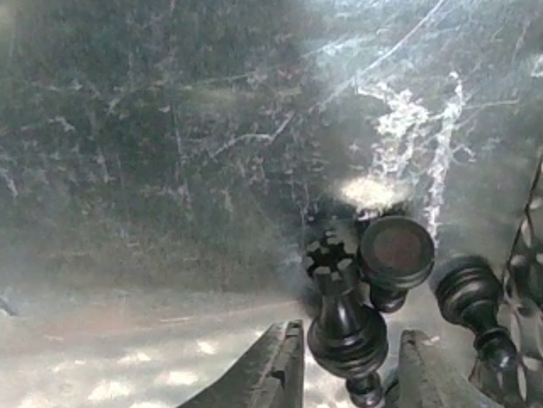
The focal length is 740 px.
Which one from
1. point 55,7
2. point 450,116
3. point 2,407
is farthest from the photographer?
point 2,407

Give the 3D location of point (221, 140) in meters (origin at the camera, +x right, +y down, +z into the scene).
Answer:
(-0.008, -0.011, 0.132)

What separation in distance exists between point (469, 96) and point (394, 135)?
16 millimetres

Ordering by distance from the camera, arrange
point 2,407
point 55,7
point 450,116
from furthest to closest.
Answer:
1. point 2,407
2. point 450,116
3. point 55,7

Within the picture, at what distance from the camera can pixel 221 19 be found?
11.8cm

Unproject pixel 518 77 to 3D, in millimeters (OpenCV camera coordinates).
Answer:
(46, -24, 134)

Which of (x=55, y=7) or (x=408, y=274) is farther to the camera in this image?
(x=408, y=274)

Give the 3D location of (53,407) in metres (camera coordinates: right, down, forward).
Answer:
(-0.049, 0.047, 0.171)

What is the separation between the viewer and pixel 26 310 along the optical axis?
15.0 cm

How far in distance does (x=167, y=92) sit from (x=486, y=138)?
62 mm

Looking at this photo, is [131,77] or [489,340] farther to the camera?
[489,340]

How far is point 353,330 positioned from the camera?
0.151 m

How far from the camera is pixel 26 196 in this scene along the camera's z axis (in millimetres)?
132

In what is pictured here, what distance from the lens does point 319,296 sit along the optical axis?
16.4cm

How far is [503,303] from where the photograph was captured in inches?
6.82

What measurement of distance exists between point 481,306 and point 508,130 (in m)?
0.043

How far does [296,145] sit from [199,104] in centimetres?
2.0

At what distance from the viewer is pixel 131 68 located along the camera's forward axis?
0.120 meters

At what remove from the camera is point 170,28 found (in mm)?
117

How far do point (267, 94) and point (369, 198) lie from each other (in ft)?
0.109

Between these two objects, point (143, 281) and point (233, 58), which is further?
point (143, 281)

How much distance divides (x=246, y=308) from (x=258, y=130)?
4.7cm

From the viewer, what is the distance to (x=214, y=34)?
0.119 meters
